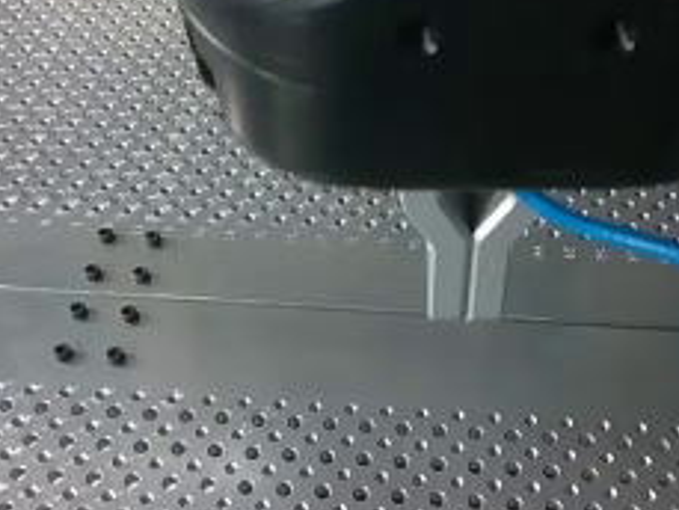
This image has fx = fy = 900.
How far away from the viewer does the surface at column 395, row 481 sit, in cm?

The surface at column 395, row 481 sits about 47.2 centimetres away.

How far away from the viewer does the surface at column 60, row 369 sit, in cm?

The surface at column 60, row 369 sits about 52.6 centimetres away.

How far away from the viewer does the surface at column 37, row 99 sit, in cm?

The surface at column 37, row 99 sits about 68.1 centimetres away.

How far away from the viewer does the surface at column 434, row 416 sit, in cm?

The surface at column 434, row 416 sits about 49.6 centimetres away.

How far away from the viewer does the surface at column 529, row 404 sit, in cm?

The surface at column 529, row 404 sits about 49.8 centimetres away.

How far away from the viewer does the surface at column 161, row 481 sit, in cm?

The surface at column 161, row 481 sits about 47.8 centimetres away.

